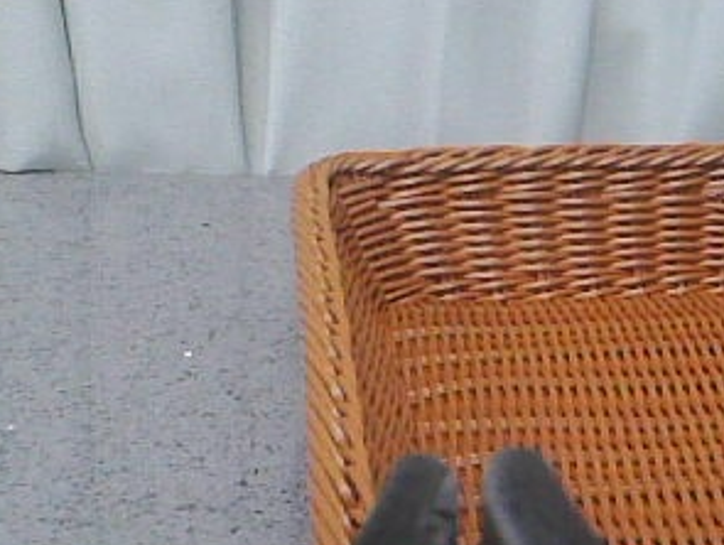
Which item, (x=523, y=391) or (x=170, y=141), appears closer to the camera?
(x=523, y=391)

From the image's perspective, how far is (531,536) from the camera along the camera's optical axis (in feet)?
0.299

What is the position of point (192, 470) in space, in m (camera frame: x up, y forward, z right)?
(-0.065, 0.406, -0.055)

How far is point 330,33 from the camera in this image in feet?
2.032

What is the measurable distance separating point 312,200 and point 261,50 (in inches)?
8.13

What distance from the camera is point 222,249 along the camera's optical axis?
1.862 ft

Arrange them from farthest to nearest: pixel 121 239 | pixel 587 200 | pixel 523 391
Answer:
pixel 121 239 > pixel 587 200 > pixel 523 391

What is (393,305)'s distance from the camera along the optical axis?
48.7 cm

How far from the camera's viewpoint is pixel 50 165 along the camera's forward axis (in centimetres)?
64.6

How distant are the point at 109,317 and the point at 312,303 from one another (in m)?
0.160

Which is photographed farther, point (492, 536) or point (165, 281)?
point (165, 281)

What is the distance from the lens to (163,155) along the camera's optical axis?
2.129 ft

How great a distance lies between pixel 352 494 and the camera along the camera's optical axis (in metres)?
0.281

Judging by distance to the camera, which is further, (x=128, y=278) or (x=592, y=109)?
(x=592, y=109)

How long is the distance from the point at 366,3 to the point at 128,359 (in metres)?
0.238

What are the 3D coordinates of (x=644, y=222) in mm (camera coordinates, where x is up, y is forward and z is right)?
(21, 503, 119)

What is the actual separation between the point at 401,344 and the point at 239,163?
0.225 metres

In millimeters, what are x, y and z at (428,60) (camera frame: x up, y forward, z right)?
(111, 627, 35)

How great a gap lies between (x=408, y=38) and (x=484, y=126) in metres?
0.065

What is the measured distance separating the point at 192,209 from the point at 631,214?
225 millimetres

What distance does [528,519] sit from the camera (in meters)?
0.094

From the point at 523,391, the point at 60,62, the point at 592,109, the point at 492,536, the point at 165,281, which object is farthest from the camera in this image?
the point at 592,109

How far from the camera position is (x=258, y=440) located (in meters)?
0.423
